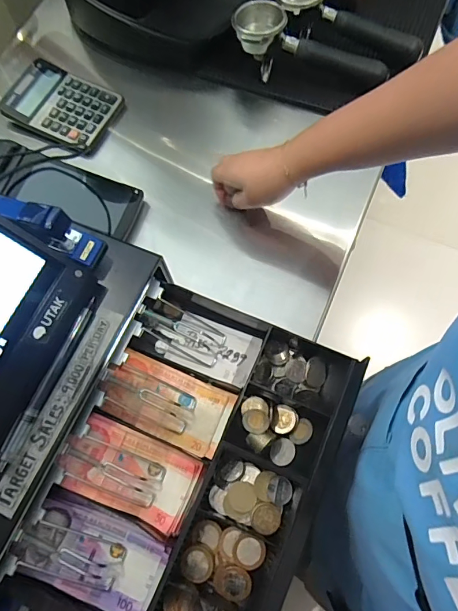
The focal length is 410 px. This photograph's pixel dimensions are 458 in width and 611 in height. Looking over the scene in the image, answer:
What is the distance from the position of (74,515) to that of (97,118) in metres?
0.508

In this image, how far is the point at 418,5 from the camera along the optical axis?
810mm

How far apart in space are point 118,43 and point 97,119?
142mm

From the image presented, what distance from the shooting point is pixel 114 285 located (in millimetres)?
407

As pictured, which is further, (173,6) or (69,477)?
(173,6)

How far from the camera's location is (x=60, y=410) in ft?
1.196

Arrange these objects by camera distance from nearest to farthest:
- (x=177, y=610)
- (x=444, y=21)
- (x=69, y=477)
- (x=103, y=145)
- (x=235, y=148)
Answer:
1. (x=177, y=610)
2. (x=69, y=477)
3. (x=103, y=145)
4. (x=235, y=148)
5. (x=444, y=21)

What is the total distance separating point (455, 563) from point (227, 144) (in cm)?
71.9

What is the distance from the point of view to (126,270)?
16.39 inches

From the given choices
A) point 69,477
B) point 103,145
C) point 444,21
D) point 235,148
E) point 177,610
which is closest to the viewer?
point 177,610

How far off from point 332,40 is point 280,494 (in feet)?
2.039

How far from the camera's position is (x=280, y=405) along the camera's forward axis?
405 mm

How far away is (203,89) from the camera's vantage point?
659 millimetres

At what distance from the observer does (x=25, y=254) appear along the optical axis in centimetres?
36.6

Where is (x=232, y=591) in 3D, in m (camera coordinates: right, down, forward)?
(0.003, 0.246, 0.343)

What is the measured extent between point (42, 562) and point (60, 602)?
0.039 m

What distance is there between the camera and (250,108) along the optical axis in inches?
25.75

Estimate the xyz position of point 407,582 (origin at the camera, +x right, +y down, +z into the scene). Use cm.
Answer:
(12.5, 19.5, 27.7)

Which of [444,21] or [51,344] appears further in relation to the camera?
[444,21]

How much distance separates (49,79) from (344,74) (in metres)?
0.417

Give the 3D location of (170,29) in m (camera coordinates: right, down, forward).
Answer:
(-0.081, -0.383, 0.606)

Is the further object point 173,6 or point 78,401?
point 173,6

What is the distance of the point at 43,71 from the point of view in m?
0.634
